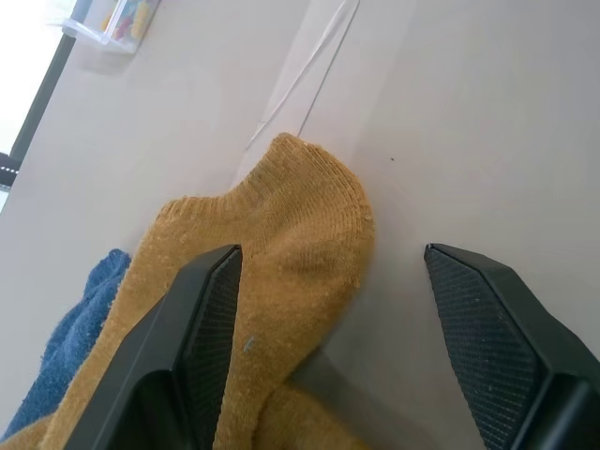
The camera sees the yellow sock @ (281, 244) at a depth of 12 centimeters.
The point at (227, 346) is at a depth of 8 centimeters.
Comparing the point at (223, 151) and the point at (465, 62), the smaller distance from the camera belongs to the point at (465, 62).
